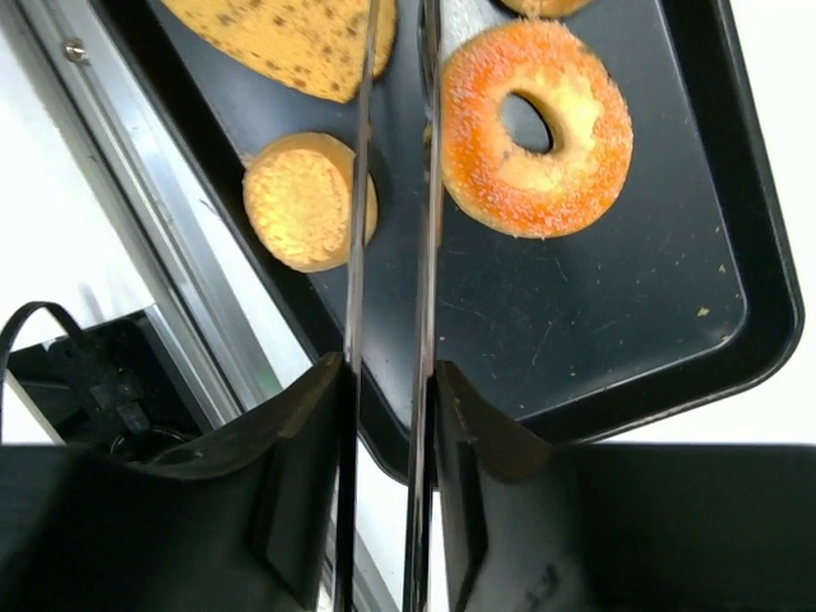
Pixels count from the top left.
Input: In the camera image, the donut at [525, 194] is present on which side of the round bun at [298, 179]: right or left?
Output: right
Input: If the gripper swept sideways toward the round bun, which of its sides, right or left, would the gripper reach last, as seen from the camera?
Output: left
